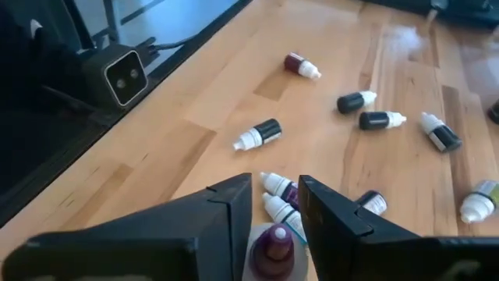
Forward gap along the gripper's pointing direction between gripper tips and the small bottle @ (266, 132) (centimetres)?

12.8 centimetres or so.

